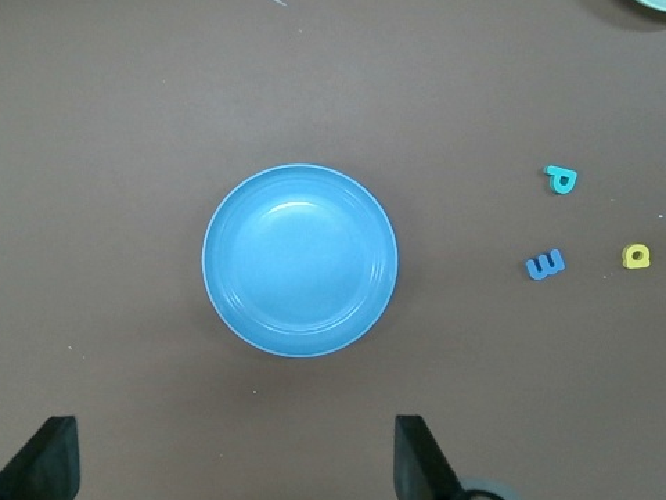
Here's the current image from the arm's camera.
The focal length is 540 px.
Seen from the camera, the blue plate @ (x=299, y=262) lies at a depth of 55.9 centimetres.
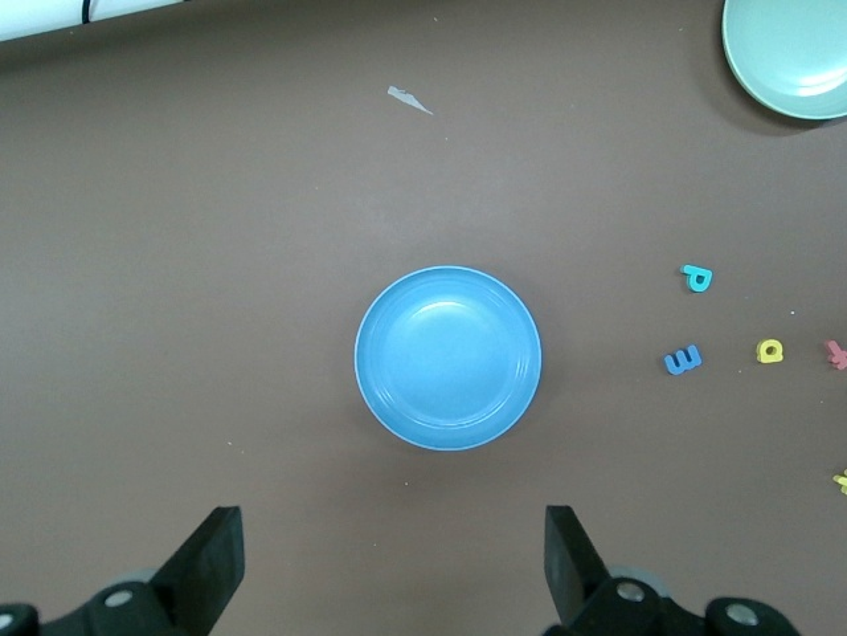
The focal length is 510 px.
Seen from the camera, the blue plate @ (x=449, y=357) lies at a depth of 55.9 centimetres.
